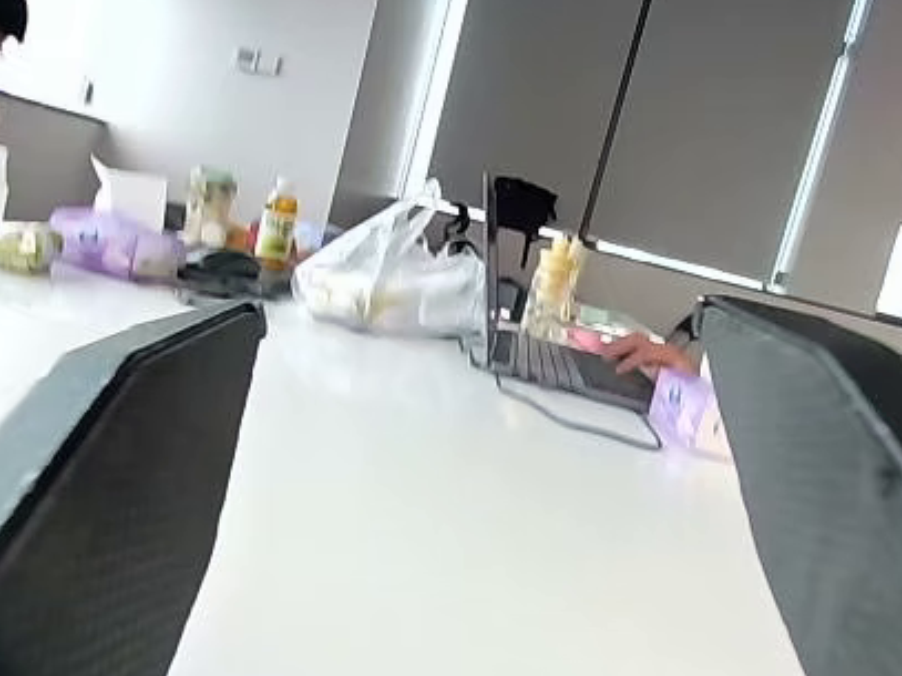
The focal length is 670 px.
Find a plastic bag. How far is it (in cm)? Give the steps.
Pixel: (375, 280)
Opposite edges: (358, 227), (421, 334)
Apparent size = √((421 − 358)² + (334 − 227)²) = 124 px
Physical size ≈ 16.4 cm
Distance = focal length × physical size / apparent size = 670 × 16.4 / 124 = 88.6 cm
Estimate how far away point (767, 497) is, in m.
0.080
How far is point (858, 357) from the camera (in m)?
0.070
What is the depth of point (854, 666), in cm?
6.3
